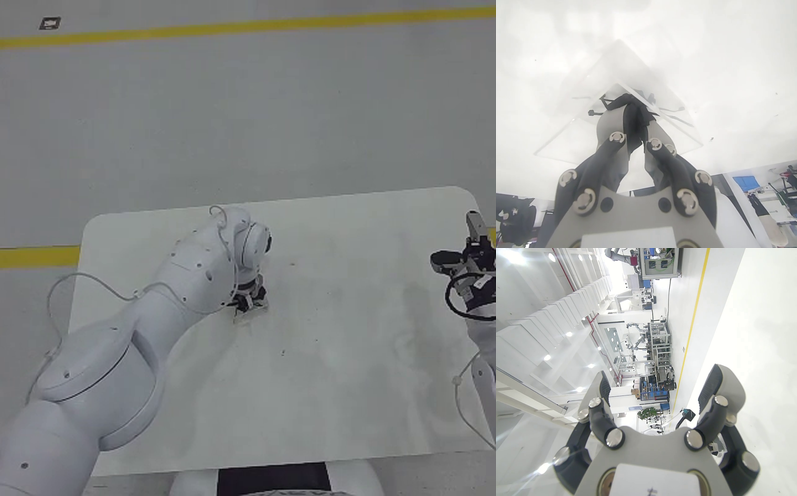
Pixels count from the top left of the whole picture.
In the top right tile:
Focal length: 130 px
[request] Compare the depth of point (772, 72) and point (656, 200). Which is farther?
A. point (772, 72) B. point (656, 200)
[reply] A. point (772, 72)
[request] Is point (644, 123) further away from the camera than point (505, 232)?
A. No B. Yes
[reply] A. No
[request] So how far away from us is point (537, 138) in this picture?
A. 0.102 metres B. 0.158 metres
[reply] B. 0.158 metres
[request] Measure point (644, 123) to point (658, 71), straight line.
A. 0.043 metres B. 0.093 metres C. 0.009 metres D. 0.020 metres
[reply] A. 0.043 metres
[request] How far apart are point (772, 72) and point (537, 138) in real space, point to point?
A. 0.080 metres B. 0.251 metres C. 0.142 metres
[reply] B. 0.251 metres
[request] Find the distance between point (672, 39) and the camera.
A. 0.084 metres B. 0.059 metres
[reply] A. 0.084 metres
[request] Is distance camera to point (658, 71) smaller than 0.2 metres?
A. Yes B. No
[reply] A. Yes
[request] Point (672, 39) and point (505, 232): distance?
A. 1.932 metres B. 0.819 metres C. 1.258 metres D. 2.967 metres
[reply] D. 2.967 metres
